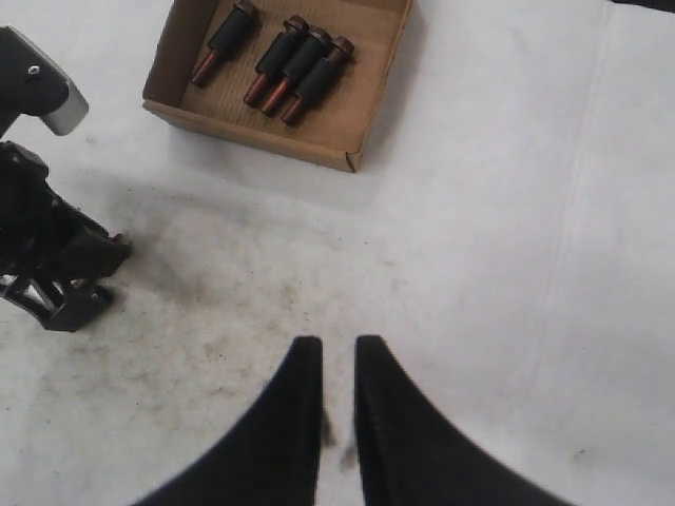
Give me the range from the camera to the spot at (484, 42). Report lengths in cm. Roughly 37.4 cm from the viewpoint.
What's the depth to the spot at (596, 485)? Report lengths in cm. 31.1 cm from the camera.
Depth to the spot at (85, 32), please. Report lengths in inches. Depth: 16.7 in.
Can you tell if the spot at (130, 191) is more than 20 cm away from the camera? Yes
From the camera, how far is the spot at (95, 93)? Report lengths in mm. The camera is 413 mm from the spot at (95, 93).
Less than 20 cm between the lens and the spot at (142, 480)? No
